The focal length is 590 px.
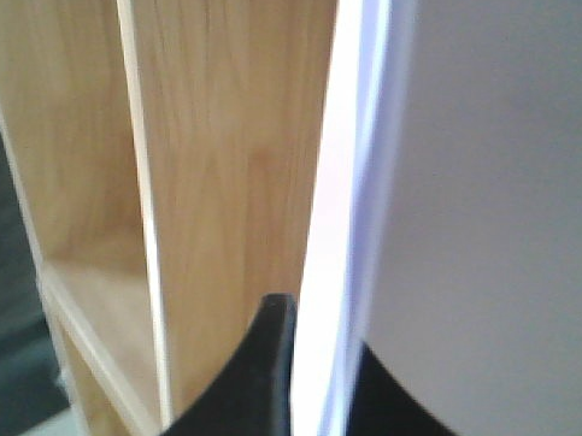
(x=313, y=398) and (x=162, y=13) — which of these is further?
(x=162, y=13)

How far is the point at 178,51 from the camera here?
0.292 meters

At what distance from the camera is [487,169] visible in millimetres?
198

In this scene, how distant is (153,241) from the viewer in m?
0.350

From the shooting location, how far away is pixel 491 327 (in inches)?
9.17

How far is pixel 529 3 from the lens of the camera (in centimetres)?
16.9

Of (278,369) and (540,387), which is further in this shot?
(540,387)

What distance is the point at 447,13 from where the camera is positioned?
0.168 meters

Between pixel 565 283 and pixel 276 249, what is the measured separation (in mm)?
228

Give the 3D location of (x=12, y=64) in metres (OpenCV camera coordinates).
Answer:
(-0.238, -0.132, 0.510)

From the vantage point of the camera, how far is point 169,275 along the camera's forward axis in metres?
0.367

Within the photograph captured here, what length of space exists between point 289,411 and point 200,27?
0.244 metres

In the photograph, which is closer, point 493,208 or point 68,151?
point 493,208

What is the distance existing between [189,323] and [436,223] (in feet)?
0.778

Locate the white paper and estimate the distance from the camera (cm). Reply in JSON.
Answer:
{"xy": [539, 158], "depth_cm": 19.9}

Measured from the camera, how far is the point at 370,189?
212 mm

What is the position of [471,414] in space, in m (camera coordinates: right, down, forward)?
(0.078, 0.085, 0.263)

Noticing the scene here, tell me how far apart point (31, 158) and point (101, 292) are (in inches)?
5.63
